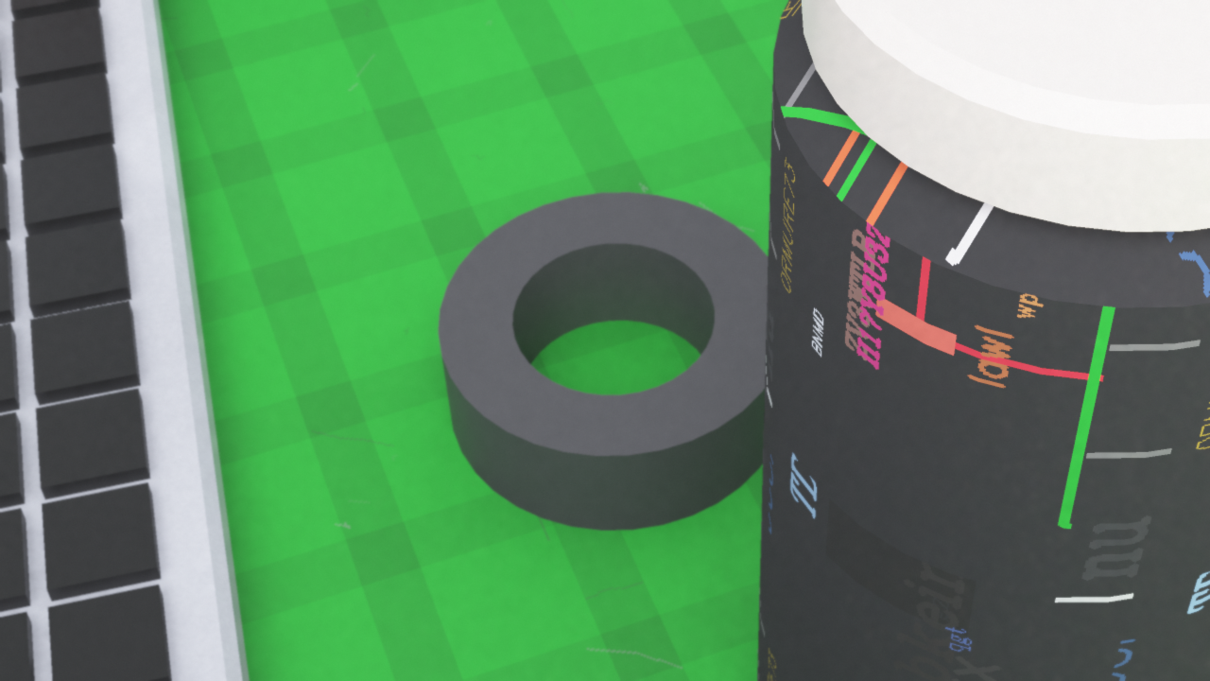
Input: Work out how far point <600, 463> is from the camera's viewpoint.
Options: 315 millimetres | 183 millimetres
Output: 315 millimetres
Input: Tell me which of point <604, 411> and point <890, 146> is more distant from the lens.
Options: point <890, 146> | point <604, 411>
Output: point <604, 411>
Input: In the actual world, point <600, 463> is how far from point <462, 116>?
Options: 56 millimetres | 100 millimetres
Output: 100 millimetres
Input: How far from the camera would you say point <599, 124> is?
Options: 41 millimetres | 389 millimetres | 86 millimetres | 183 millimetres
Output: 389 millimetres
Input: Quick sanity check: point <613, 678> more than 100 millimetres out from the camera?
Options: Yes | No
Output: Yes
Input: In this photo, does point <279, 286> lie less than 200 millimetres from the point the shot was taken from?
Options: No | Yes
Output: No
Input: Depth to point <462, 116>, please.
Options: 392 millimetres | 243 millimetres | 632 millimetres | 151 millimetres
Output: 392 millimetres
